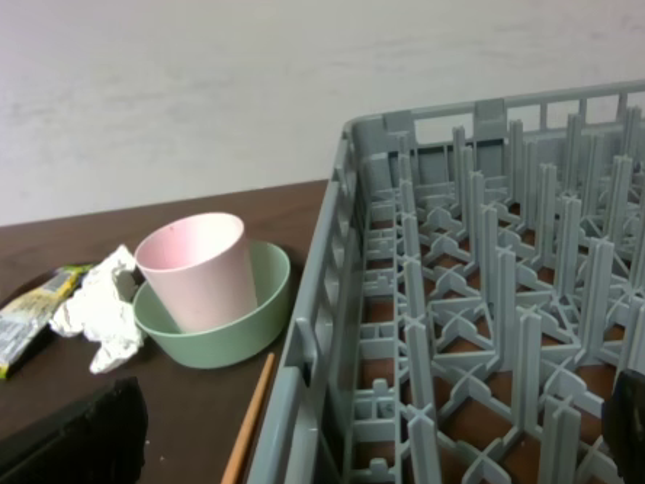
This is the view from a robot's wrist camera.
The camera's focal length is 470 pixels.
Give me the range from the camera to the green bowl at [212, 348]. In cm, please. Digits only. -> 31.6
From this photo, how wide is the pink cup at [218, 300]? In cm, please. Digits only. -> 6.6
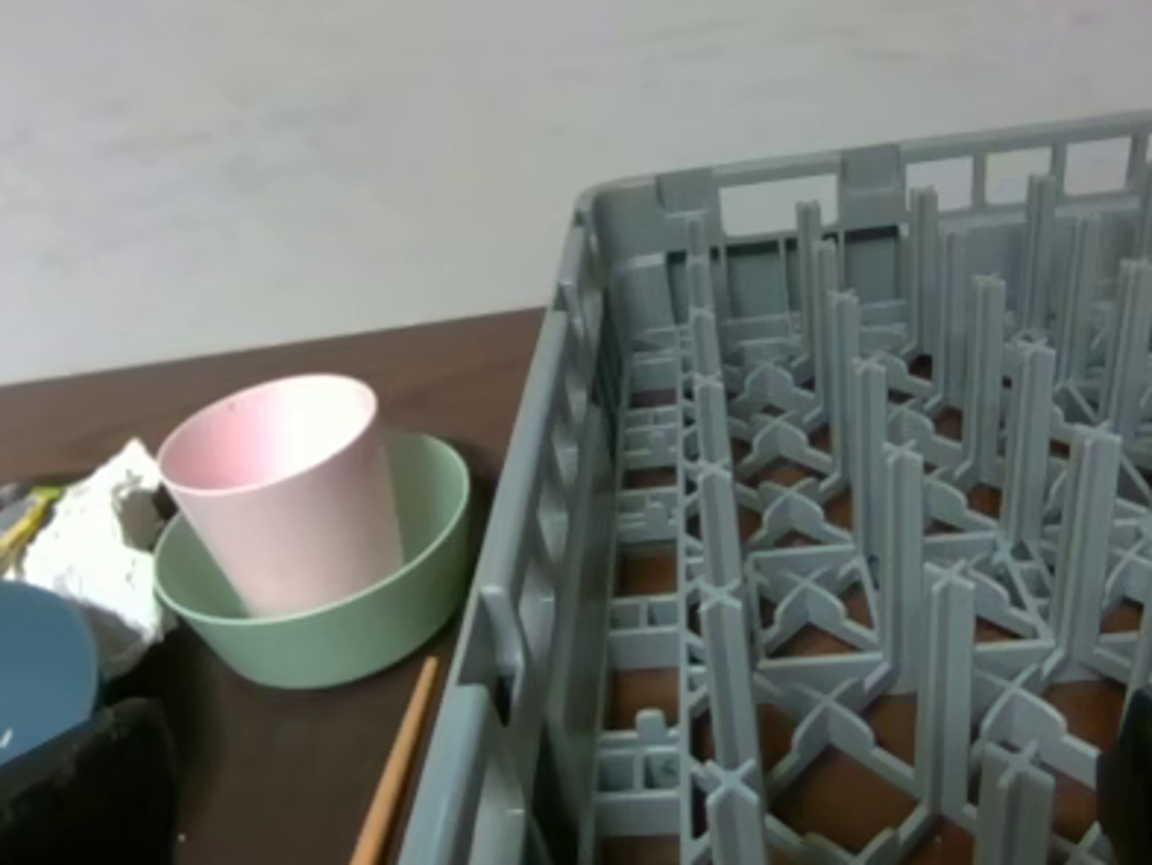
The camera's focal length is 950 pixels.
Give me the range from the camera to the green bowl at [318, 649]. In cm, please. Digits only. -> 31.8
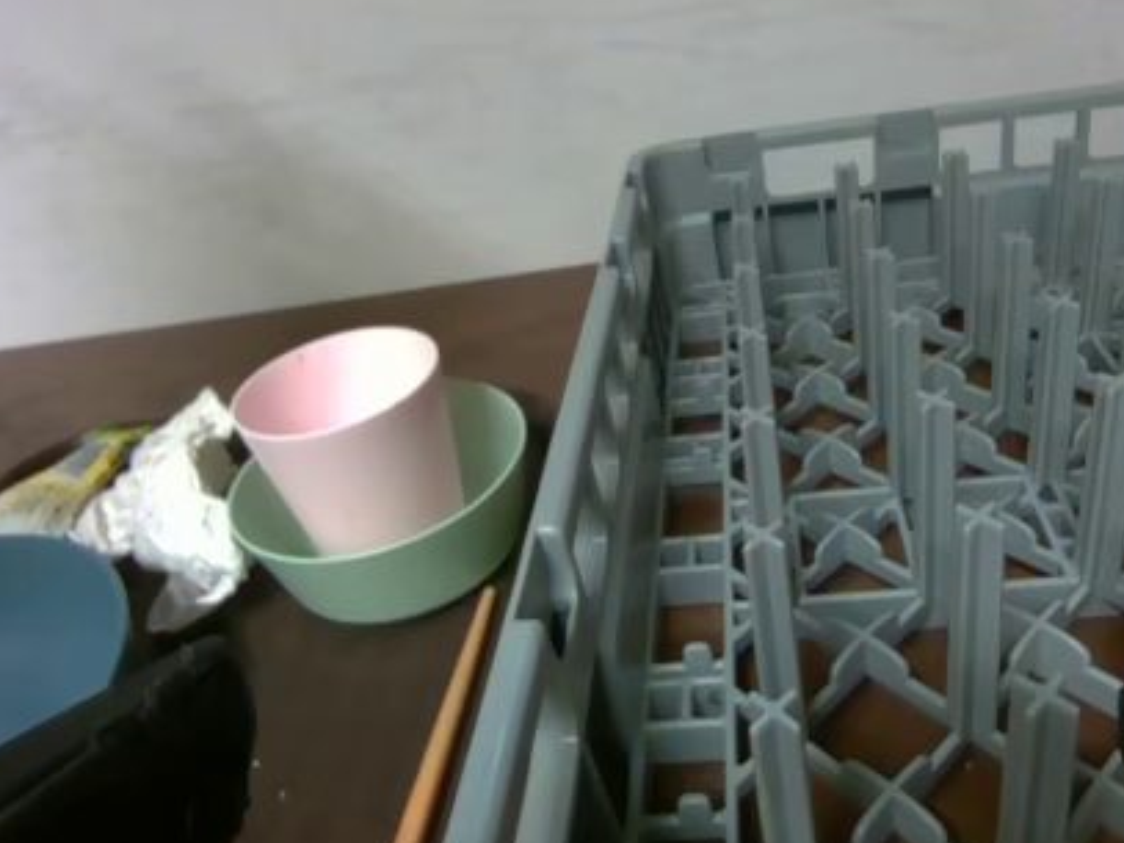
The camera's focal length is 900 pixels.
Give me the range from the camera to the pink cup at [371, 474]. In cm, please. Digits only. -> 30.9
